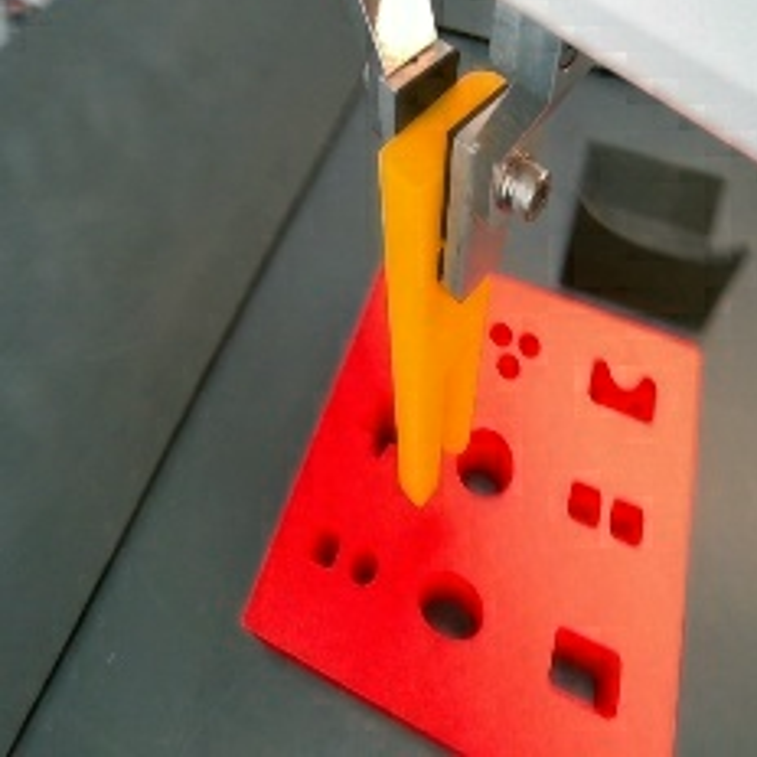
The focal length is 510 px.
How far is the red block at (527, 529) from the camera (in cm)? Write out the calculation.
Physical size ≈ 22.6 cm
Endpoints: (311, 451), (682, 586)
Apparent size = √((682 − 311)² + (586 − 451)²) = 395 px
Distance = focal length × physical size / apparent size = 510 × 22.6 / 395 = 29.2 cm
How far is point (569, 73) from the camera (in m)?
0.099
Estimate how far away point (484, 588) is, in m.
0.288
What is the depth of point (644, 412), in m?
0.344
